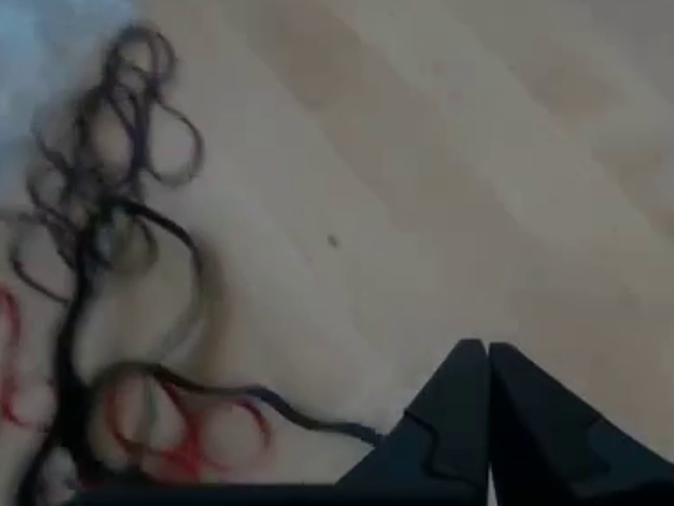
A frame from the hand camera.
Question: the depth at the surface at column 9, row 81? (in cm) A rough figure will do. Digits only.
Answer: 32

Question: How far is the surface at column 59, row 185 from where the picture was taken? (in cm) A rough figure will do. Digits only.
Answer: 30

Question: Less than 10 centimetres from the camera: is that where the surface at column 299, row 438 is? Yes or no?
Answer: no

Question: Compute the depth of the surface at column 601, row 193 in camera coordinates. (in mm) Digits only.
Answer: 242

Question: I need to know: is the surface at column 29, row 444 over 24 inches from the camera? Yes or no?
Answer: no

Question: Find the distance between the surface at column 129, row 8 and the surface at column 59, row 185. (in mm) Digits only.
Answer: 98

